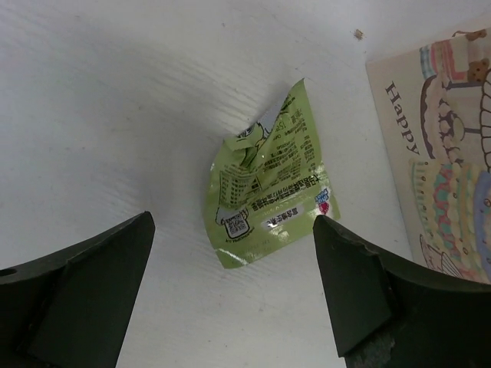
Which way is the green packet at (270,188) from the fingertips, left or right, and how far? 2.2 centimeters right.
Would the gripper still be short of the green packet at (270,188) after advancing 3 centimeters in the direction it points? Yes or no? Yes.
